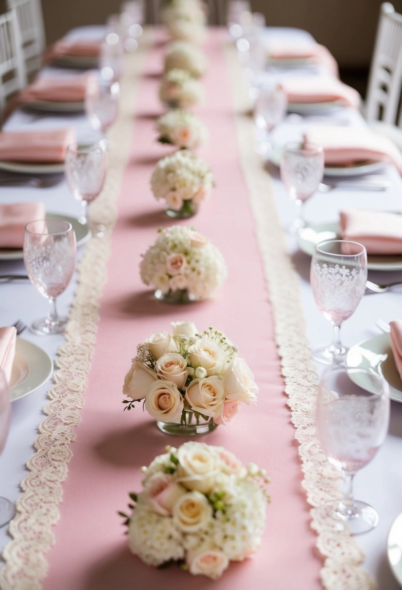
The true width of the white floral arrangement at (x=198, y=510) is 0.16 m.
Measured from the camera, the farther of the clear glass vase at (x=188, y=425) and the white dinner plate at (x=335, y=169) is the white dinner plate.
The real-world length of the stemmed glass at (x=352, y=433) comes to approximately 0.18 m.
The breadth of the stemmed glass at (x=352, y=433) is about 0.08 m.
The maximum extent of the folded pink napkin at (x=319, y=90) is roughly 0.21 m.
